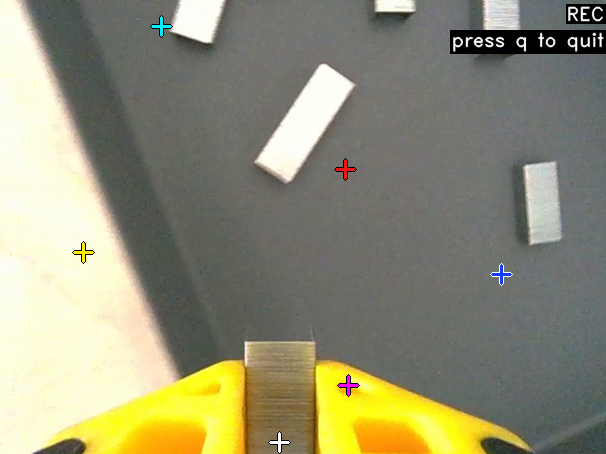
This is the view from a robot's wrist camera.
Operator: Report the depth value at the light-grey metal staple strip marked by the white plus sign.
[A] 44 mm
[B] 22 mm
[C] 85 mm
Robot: [C] 85 mm
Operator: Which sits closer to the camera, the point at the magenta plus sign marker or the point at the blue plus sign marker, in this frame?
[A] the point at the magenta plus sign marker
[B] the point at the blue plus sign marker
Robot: [A] the point at the magenta plus sign marker
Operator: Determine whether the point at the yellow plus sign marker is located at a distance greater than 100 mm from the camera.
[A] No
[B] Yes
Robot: [B] Yes
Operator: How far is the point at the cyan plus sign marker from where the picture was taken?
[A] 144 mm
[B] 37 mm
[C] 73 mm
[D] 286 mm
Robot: [A] 144 mm
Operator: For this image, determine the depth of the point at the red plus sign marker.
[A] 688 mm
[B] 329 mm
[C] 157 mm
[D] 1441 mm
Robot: [C] 157 mm
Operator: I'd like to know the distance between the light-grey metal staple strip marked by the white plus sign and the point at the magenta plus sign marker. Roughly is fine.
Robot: 16 mm
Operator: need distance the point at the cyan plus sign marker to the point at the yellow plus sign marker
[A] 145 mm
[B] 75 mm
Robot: [B] 75 mm
